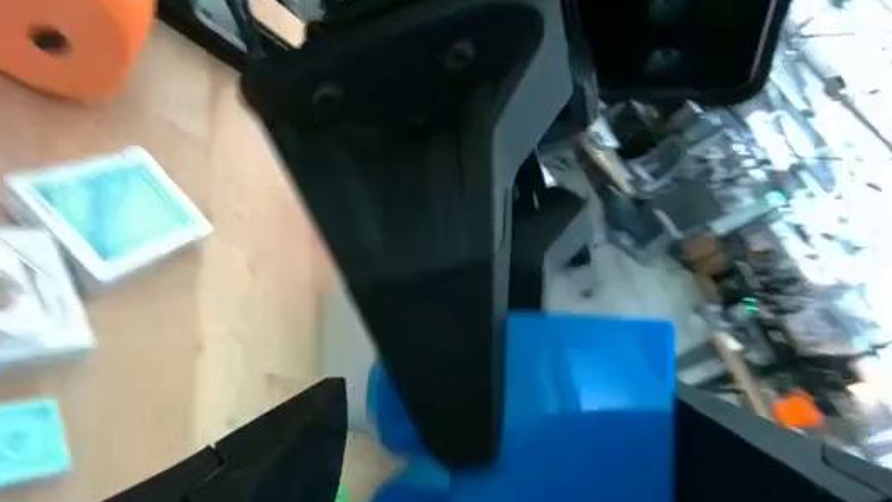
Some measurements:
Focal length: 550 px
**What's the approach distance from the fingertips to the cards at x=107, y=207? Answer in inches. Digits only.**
8.0

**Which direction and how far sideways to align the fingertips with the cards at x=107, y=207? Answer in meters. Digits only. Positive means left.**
0.195

